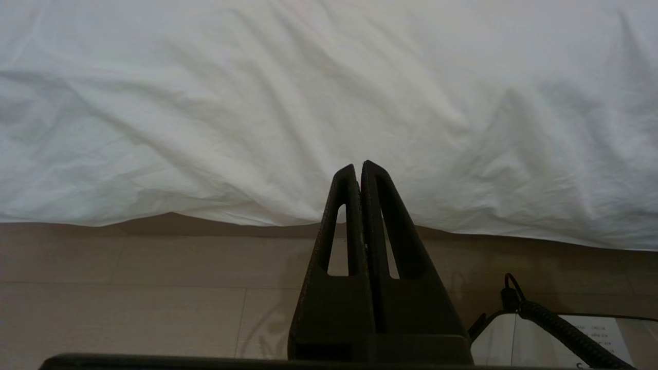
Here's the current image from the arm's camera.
Distance from camera to the floor seen at (x=185, y=264) minus distance to the point at (x=120, y=219): what is it? A rough figure will do. Answer: 0.39m.
which is nearer, the point at (x=541, y=258) or the point at (x=299, y=36) Answer: The point at (x=299, y=36).
How far is the point at (x=607, y=113) from me, looking through this camera? A rough figure will do. Answer: 0.34m.
the camera and the point at (x=105, y=81) more than 0.6m apart? Answer: No.
What's the z-distance of the point at (x=71, y=111) from the camera? A rough figure will do. Answer: 0.36m.
the depth at the point at (x=59, y=74)? A rough figure will do. Answer: 0.35m.
